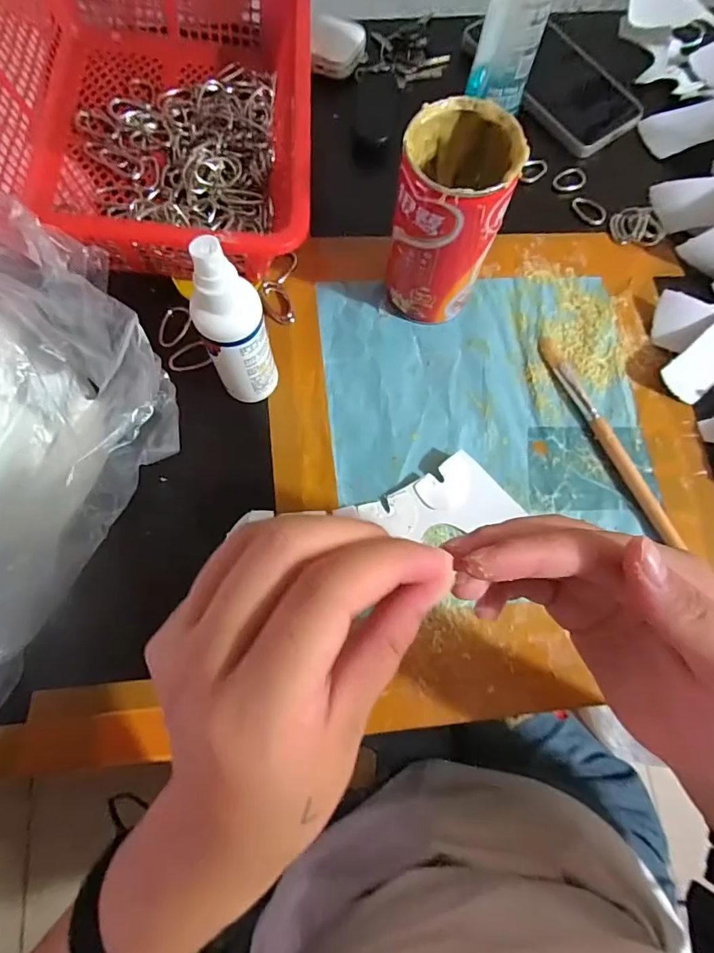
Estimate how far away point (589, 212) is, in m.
0.383
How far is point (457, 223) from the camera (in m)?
0.275
